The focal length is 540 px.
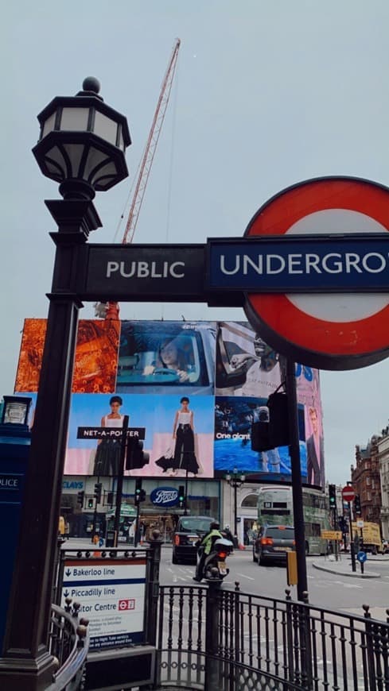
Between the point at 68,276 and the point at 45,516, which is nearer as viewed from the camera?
the point at 45,516

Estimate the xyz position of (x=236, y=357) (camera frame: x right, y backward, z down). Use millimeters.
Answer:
(5314, -67625, 1554)

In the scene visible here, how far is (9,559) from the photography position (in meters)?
3.32

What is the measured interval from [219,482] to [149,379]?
50.7 feet

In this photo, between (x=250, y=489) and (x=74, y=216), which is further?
(x=250, y=489)

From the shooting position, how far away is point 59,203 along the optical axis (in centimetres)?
368

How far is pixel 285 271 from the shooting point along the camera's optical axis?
11.6 feet

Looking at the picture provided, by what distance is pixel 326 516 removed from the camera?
7006 cm

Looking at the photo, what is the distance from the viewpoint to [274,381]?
66.9 metres

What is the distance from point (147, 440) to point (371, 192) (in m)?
62.7

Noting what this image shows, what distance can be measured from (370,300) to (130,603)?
168 inches

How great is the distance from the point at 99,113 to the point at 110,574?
14.9ft

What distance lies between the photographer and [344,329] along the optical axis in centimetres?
333

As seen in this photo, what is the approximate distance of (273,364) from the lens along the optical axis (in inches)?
2662

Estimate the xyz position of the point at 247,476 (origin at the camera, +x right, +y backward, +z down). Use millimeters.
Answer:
(6259, -63000, 15460)

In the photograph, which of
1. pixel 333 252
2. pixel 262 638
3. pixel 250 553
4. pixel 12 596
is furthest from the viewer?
pixel 250 553

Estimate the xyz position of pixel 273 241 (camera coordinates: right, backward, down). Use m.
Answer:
(0.53, -3.61, -0.70)

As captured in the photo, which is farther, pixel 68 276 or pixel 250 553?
pixel 250 553

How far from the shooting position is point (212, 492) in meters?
63.6

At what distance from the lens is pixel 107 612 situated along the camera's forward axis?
5.59 meters

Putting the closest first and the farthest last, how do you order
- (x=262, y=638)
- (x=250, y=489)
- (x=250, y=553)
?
1. (x=262, y=638)
2. (x=250, y=553)
3. (x=250, y=489)

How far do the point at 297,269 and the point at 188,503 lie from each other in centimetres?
6271

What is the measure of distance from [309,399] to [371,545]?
18470mm
